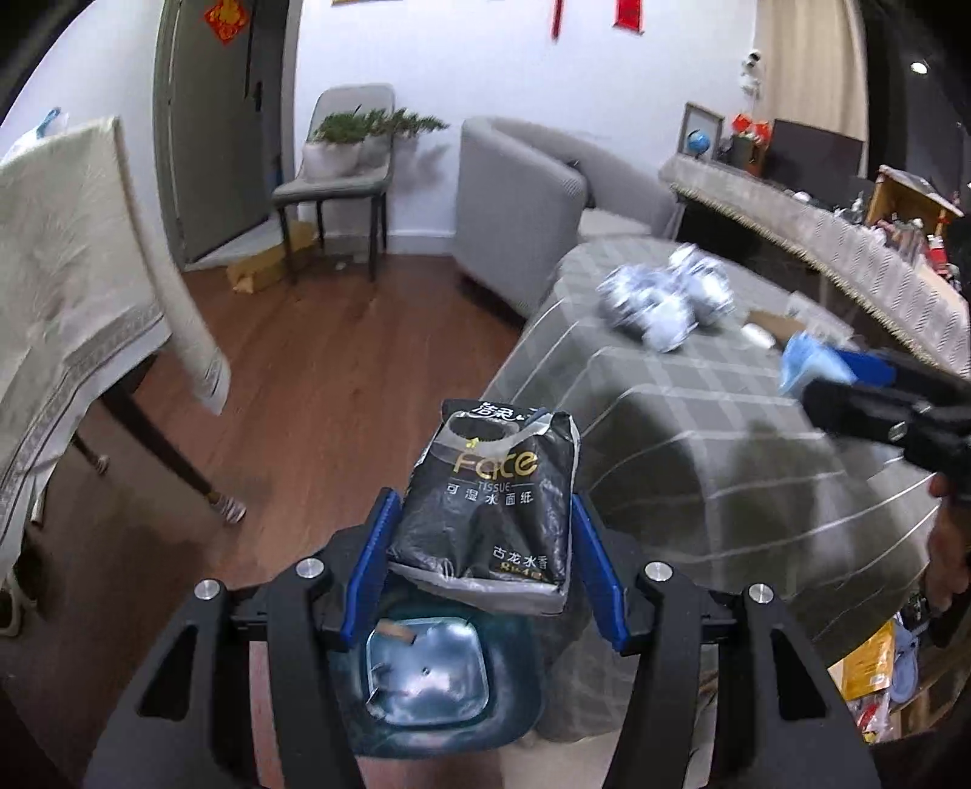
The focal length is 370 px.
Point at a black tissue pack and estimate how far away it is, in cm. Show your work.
Position in the image: (489, 492)
Endpoints: (406, 492), (570, 518)
Apparent span = √((570 − 406)² + (518 − 492)²) = 166 px
Actual span ≈ 5.1 cm
Depth = focal length × actual span / apparent span = 370 × 5.1 / 166 = 11.4 cm
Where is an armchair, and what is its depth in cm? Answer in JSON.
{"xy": [528, 201], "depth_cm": 90.1}
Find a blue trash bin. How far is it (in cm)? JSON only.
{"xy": [425, 668], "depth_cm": 47.1}
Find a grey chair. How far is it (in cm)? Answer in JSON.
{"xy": [340, 182], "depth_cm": 104.4}
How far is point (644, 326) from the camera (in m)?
0.207
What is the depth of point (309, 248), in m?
1.463
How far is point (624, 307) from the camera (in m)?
0.209
